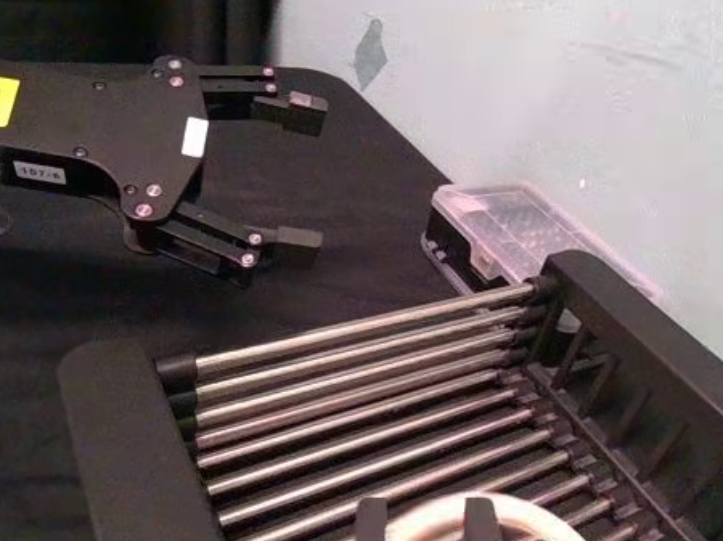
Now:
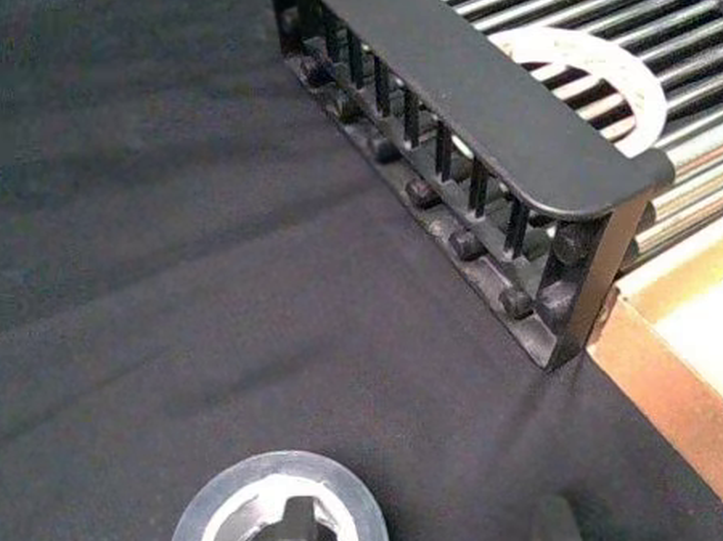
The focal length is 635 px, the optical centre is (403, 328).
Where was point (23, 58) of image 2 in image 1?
out of view
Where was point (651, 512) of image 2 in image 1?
out of view
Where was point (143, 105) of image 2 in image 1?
out of view
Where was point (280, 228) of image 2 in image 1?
out of view
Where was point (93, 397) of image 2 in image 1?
out of view
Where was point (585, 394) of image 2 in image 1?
out of view
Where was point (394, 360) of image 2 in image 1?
out of view
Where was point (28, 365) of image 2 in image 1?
out of view
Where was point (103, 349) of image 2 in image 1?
out of view
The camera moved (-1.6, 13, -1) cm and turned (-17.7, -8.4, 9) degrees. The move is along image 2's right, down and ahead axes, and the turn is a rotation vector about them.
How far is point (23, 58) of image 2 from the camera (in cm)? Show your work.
Same point in image 1: out of view, so can't triangulate
Estimated depth ≈ 32.9 cm
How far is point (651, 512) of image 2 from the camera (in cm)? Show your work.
Same point in image 1: out of view, so can't triangulate
Estimated depth ≈ 19.1 cm
